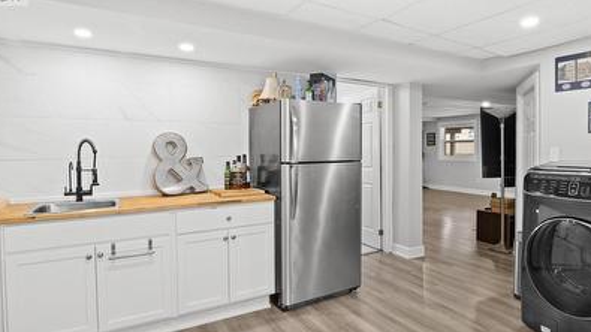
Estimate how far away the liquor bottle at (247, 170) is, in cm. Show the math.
Opposite edges: (245, 154), (248, 187)
Real span ≈ 30.8 cm
Span in the image = √((248 - 245)² + (187 - 154)²) = 33 px
Focal length ≈ 360 px
Distance from the camera = focal length × real span / span in the image = 360 × 30.8 / 33 = 336.0 cm
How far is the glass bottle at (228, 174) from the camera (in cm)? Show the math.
Opposite edges: (228, 160), (227, 189)
Real span ≈ 25.5 cm
Span in the image = √((228 - 227)² + (189 - 160)²) = 29 px
Distance from the camera = focal length × real span / span in the image = 360 × 25.5 / 29 = 316.6 cm
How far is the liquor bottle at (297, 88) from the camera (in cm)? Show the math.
Opposite edges: (298, 75), (298, 99)
Real span ≈ 22.1 cm
Span in the image = 99 - 75 = 24 px
Distance from the camera = focal length × real span / span in the image = 360 × 22.1 / 24 = 331.5 cm
